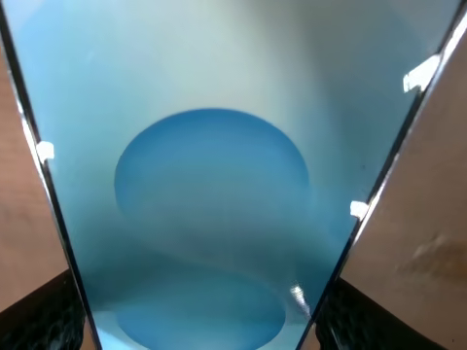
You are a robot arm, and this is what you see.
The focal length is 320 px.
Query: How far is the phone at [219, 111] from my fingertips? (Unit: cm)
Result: 6.0 centimetres from the fingertips.
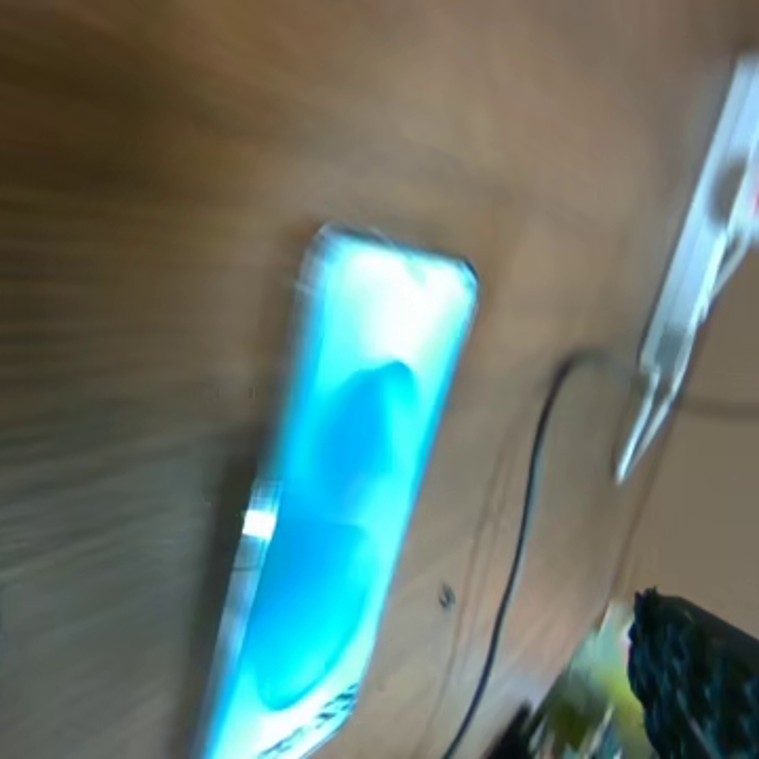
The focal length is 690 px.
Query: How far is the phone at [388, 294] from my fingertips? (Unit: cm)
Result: 8.1 centimetres from the fingertips.
